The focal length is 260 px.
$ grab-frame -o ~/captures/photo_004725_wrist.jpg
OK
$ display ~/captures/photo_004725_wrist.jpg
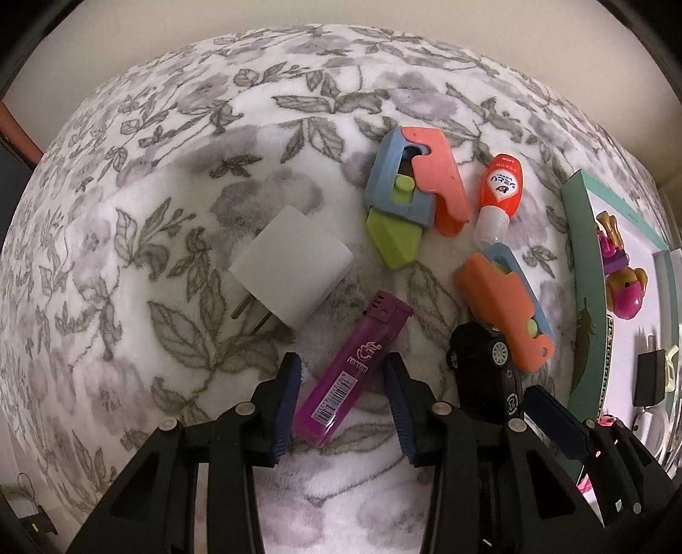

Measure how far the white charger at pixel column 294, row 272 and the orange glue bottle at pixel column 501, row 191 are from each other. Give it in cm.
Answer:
12.8 cm
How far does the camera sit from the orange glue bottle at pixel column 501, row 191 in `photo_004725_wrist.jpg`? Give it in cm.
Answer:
12.7 cm
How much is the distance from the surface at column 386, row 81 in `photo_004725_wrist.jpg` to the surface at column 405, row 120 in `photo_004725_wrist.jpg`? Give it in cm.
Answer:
5.9 cm
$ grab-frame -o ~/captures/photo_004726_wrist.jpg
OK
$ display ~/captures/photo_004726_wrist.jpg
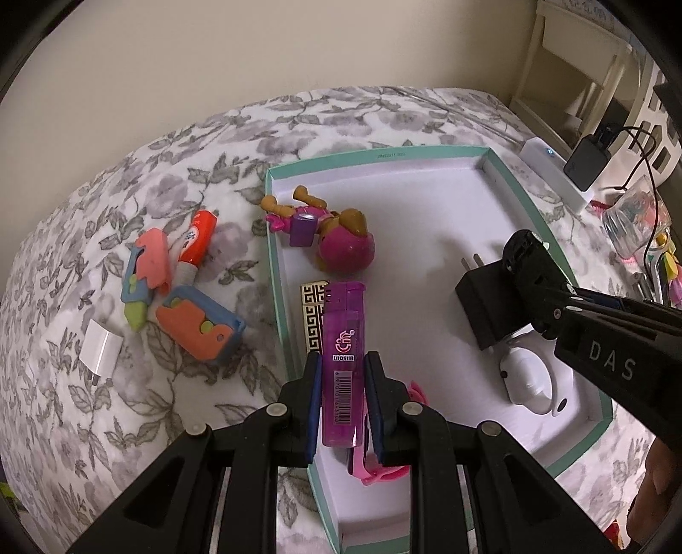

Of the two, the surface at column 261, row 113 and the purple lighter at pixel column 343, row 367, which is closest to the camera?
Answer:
the purple lighter at pixel column 343, row 367
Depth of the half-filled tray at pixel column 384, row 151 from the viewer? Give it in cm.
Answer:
21.2 cm
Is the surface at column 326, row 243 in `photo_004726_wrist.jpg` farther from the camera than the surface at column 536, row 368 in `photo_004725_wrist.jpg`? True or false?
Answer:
true
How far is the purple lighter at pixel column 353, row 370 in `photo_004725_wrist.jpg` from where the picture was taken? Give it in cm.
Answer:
11.5 cm
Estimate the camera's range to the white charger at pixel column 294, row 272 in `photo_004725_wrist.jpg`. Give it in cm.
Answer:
10.9 cm
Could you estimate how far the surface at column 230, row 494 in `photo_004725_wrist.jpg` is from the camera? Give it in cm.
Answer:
4.5 cm
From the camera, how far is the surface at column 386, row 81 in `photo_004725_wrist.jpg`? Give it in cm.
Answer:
17.1 cm
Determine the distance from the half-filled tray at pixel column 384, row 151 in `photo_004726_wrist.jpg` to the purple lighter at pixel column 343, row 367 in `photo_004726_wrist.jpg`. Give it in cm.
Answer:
19.2 cm
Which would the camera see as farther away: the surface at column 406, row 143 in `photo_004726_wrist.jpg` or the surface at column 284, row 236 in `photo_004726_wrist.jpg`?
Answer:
the surface at column 406, row 143 in `photo_004726_wrist.jpg`
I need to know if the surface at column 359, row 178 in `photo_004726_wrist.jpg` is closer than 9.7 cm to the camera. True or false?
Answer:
false
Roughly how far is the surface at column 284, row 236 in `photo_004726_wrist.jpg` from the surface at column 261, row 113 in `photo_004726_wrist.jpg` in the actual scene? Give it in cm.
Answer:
24.7 cm
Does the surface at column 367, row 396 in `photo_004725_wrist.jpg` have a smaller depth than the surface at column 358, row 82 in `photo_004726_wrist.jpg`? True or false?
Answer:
true
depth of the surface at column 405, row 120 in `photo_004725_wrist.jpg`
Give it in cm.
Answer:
16.0 cm
